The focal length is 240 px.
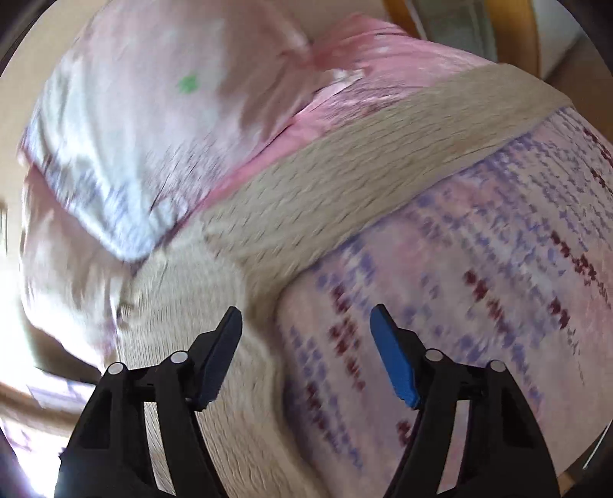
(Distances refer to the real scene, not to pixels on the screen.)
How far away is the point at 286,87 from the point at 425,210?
0.716ft

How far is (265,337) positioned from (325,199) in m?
0.096

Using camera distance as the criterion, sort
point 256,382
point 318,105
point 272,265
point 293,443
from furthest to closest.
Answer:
1. point 318,105
2. point 272,265
3. point 256,382
4. point 293,443

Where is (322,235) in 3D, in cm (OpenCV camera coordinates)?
(1.0, -0.8, 14.1)

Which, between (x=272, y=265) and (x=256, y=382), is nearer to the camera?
(x=256, y=382)

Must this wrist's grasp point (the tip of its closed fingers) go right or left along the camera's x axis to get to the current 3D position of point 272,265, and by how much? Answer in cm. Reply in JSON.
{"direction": "left", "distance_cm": 2.4}

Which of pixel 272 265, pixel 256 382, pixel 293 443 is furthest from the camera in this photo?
pixel 272 265

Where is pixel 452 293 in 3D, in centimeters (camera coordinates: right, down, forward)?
(6.1, 1.9, 8.4)

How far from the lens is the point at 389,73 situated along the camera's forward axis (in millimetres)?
171

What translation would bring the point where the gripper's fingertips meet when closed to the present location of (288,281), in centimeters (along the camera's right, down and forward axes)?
(-1.2, -1.7, 1.3)

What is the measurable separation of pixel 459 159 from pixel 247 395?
190mm

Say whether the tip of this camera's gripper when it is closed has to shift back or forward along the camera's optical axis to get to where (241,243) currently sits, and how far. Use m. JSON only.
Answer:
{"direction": "forward", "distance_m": 0.057}

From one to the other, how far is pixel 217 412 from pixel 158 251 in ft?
0.818

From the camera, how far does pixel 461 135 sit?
0.356 feet

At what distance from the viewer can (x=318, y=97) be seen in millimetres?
217

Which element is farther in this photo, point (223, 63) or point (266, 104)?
point (266, 104)

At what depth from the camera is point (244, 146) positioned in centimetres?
25.1

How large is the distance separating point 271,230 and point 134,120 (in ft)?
0.701

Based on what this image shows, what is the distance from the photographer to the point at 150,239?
0.311m

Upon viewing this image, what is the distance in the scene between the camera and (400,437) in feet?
0.231

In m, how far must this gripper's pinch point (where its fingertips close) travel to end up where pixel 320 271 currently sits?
0.025

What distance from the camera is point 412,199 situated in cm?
11.4

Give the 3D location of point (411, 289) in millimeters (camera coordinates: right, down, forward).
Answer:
(47, 18, 97)

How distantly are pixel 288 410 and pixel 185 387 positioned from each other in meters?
0.069

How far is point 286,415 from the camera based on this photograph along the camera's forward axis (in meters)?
0.106

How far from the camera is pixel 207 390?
0.064m

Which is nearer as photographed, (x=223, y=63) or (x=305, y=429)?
(x=305, y=429)
